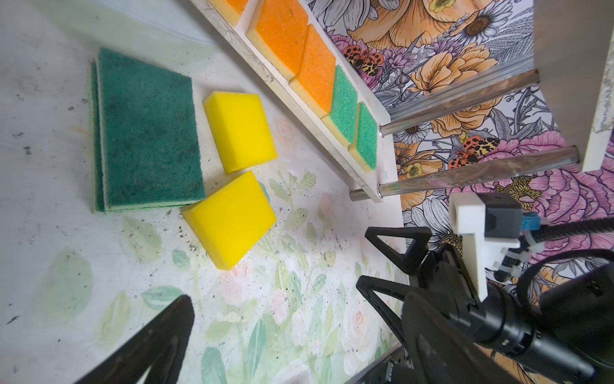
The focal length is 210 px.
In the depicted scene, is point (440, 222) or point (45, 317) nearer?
point (45, 317)

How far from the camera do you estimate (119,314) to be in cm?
17.3

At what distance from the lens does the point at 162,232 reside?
20.7cm

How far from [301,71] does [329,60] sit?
9.1 centimetres

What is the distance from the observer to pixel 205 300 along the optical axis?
0.224 meters

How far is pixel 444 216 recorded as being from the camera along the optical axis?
0.732 meters

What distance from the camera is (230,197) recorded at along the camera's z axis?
24.1 cm

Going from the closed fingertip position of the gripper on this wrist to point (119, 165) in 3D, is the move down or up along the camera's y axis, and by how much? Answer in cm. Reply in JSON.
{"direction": "up", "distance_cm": 6.4}

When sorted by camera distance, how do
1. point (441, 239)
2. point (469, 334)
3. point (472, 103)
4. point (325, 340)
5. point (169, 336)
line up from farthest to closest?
point (441, 239) → point (472, 103) → point (325, 340) → point (469, 334) → point (169, 336)

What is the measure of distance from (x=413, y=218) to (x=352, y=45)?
585 mm

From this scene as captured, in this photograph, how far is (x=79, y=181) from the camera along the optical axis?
0.557 ft

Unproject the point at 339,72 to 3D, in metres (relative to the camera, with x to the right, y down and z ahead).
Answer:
(0.069, -0.178, 0.366)

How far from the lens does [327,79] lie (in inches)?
12.94

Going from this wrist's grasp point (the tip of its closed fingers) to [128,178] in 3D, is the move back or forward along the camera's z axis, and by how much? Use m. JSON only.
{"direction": "forward", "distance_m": 0.065}

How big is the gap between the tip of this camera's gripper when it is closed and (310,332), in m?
0.280

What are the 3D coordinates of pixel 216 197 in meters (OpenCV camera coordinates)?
(-0.088, 0.012, 0.229)

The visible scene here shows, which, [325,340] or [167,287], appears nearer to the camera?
[167,287]

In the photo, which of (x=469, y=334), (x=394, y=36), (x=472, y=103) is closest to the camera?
(x=469, y=334)

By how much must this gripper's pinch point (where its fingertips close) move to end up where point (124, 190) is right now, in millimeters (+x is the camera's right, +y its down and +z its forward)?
(-126, -47, 63)

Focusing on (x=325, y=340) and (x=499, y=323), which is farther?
(x=325, y=340)

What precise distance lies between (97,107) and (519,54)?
1.014 m

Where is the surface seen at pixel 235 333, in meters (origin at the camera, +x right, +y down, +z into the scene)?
(-0.072, 0.156, 0.241)

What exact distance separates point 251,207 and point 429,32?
680 millimetres

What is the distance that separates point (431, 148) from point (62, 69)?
0.932m

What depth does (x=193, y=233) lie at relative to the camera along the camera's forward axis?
22.9cm

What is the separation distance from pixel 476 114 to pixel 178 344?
0.957m

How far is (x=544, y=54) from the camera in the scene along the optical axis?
1.083 ft
